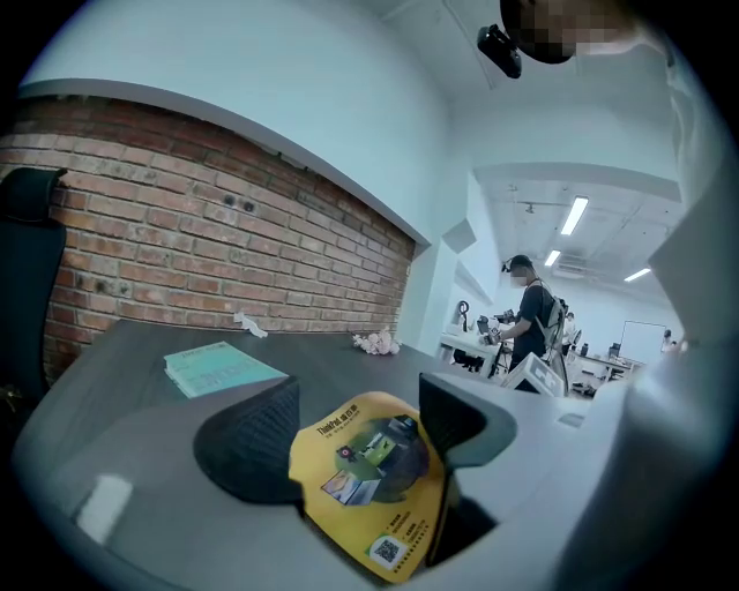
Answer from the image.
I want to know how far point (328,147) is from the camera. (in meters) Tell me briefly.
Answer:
Estimated at 0.526 meters.
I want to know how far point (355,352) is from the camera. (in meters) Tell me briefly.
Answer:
Estimated at 0.670 meters.
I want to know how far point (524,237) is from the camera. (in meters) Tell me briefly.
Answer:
Estimated at 3.233 meters.
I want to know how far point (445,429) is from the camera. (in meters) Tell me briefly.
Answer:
Estimated at 0.064 meters.
